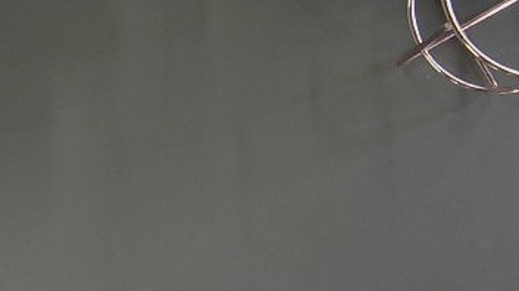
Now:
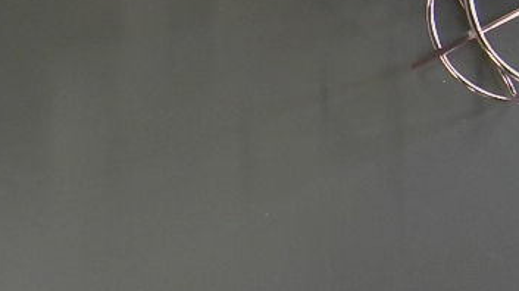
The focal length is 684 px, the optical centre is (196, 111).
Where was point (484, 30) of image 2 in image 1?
[463, 26]
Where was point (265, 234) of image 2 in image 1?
[263, 229]
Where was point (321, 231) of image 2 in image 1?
[317, 224]
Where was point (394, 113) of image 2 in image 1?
[383, 109]
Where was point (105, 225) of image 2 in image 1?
[109, 226]
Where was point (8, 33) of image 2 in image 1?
[10, 44]
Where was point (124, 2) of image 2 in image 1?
[121, 11]
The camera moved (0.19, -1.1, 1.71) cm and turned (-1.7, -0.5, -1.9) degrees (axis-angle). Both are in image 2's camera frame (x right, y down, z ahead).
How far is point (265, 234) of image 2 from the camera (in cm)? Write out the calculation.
In image 1: (263, 229)
Lens distortion: small
With the camera's turn undone = (263, 229) rotated by (1.7, 0.5, 1.9) degrees = (265, 211)
Parallax in y = 211 - 234 = -23 px
Pixels from centre = 211 - 111 = 100 px
Depth = (focal length * move down - pixels from centre * move ahead) / parallax = (684 * (-1.1) - 100 * 1.71) / (-23) = (-752.4 - 171) / (-23) = -923.4 / (-23) = 40.1 cm
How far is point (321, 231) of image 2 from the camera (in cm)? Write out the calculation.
In image 1: (317, 224)
Lens distortion: small
With the camera's turn undone = (317, 224) rotated by (1.7, 0.5, 1.9) degrees = (319, 207)
Parallax in y = 207 - 231 = -24 px
Pixels from centre = 207 - 111 = 96 px
Depth = (focal length * move down - pixels from centre * move ahead) / parallax = (684 * (-1.1) - 96 * 1.71) / (-24) = (-752.4 - 164.16) / (-24) = -916.56 / (-24) = 38.2 cm
